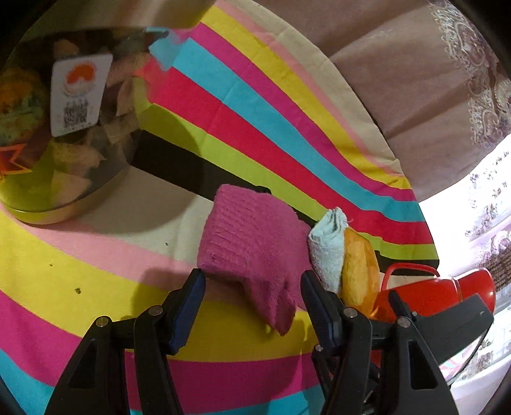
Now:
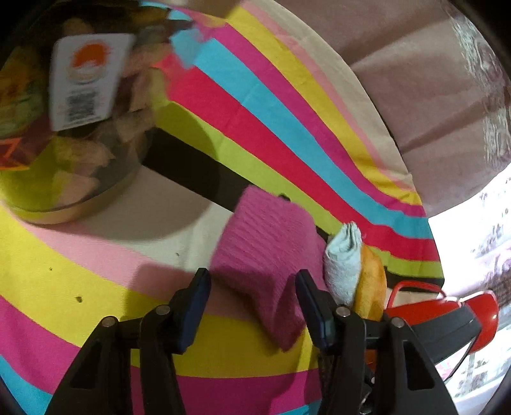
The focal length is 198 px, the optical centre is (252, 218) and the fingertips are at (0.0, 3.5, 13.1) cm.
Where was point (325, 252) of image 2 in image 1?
[309, 236]
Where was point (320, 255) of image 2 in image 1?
[305, 240]
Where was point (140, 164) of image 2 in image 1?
[128, 163]
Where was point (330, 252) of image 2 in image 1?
[313, 236]
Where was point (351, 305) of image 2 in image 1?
[339, 288]
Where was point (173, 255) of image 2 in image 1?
[163, 245]
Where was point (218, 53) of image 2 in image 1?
[198, 55]
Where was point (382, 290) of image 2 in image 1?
[371, 272]
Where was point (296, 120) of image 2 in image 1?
[278, 113]
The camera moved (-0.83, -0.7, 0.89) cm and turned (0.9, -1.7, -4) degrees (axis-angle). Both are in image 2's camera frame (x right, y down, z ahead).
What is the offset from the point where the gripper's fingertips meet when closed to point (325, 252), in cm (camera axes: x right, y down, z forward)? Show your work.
Match in image 1: (309, 236)
Lens distortion: too large to triangulate
Estimated depth ≈ 18.1 cm
Right of the camera ≈ 7.1 cm
Down from the camera ≈ 3.3 cm
Offset = (right, down, depth) - fingertips = (7.1, 3.3, 18.1) - (0.0, 3.5, 13.1) = (7.1, -0.2, 5.0) cm
Between the fingers? no
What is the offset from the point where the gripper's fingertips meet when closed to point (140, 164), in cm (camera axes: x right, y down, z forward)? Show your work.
Match in image 1: (128, 163)
Lens distortion: too large to triangulate
Estimated depth ≈ 11.8 cm
Right of the camera ≈ -7.8 cm
Down from the camera ≈ -3.8 cm
Offset = (right, down, depth) - fingertips = (-7.8, -3.8, 11.8) - (0.0, 3.5, 13.1) = (-7.8, -7.3, -1.3) cm
Between the fingers? no
